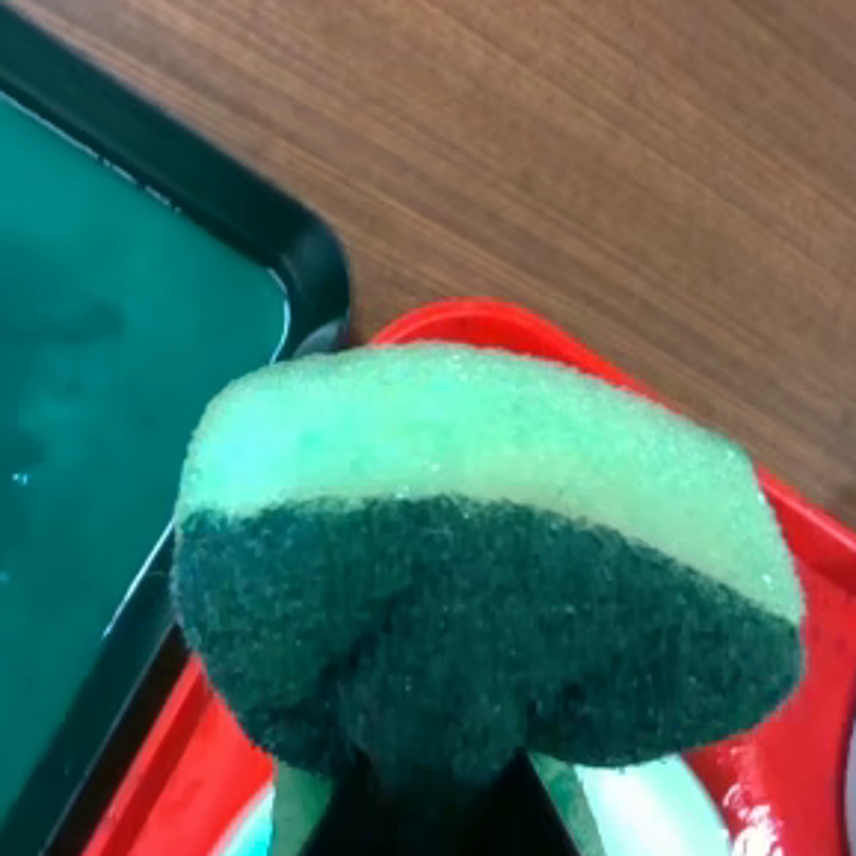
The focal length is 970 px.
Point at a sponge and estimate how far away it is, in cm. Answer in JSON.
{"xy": [487, 582], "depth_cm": 7.3}
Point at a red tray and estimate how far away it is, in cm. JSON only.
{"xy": [771, 774], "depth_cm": 34.2}
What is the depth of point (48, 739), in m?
0.258
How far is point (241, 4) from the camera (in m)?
0.296
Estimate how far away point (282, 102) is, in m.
0.298
